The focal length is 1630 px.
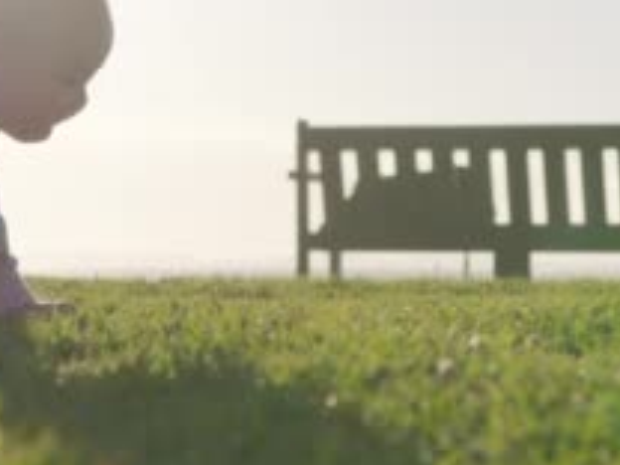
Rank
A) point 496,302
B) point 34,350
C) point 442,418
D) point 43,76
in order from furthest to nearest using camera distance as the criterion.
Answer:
1. point 496,302
2. point 43,76
3. point 34,350
4. point 442,418

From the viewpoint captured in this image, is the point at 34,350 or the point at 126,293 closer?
the point at 34,350

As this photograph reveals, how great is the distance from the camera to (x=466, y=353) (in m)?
4.16

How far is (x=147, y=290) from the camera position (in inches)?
329

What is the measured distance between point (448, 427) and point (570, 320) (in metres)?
2.47

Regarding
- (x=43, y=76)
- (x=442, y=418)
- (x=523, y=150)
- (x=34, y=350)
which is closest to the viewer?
(x=442, y=418)

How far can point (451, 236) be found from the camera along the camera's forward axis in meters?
13.0

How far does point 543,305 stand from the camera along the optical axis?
20.9 feet

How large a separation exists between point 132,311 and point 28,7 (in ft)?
3.88

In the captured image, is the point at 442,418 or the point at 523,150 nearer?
the point at 442,418

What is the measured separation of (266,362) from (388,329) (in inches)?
39.3

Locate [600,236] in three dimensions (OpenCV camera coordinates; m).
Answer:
(2.24, 0.03, 12.62)

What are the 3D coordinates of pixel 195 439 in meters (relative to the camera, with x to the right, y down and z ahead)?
(-0.20, 0.36, 2.84)

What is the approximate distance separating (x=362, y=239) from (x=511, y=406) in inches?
387

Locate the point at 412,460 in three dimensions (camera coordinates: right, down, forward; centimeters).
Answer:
(17, 37, 266)

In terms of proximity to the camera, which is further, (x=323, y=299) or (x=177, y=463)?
(x=323, y=299)

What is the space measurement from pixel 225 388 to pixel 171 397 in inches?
6.2

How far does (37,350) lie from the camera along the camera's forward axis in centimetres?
425

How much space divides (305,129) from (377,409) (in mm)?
10076

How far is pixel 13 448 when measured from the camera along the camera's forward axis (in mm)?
2599

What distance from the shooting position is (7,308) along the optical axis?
5261 millimetres

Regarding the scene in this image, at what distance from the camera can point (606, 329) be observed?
17.1ft

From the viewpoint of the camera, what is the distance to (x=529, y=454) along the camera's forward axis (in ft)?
9.00
